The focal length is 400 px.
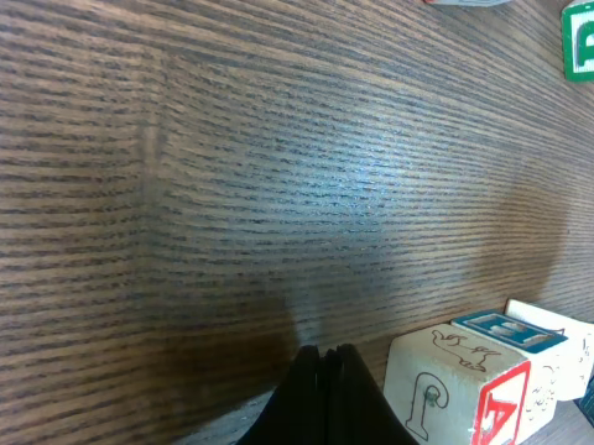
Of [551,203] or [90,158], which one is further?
[551,203]

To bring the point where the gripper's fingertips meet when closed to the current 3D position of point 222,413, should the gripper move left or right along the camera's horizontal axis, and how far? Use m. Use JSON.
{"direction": "left", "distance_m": 0.024}

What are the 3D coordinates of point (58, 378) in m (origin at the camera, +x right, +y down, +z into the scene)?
(-0.040, 0.027, 0.071)

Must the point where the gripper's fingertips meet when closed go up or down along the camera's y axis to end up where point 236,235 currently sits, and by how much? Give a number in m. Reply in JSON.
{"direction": "up", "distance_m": 0.031}

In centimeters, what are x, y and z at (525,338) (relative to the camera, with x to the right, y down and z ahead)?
(7.7, 3.9, 12.8)

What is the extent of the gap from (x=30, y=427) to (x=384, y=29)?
0.11 meters

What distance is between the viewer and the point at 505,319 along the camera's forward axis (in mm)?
146

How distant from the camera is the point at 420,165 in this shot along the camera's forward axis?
4.56 inches

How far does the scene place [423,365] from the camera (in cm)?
11.0

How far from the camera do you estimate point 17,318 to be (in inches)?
2.62

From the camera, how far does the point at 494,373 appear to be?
10.3cm

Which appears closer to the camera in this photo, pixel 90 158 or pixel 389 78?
pixel 90 158

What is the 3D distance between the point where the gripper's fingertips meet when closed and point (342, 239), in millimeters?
31

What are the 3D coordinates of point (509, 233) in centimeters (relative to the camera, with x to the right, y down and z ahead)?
(8.6, 0.4, 15.5)

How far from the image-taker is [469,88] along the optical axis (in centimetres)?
12.4

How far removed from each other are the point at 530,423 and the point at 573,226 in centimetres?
12.0

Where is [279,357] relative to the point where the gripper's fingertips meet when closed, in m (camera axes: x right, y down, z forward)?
(-0.011, -0.001, 0.003)

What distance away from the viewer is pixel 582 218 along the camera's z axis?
0.660ft

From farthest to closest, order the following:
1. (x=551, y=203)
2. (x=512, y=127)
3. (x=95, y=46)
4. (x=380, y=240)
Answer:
(x=551, y=203) > (x=512, y=127) > (x=380, y=240) > (x=95, y=46)

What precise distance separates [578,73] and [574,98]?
1.9cm

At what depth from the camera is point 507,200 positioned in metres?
0.15

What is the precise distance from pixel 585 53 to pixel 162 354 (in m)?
0.18

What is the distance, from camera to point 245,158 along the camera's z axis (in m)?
0.08

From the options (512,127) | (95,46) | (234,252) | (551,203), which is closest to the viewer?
(95,46)

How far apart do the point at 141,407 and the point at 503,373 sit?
8.9 centimetres

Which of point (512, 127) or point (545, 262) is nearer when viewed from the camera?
point (512, 127)
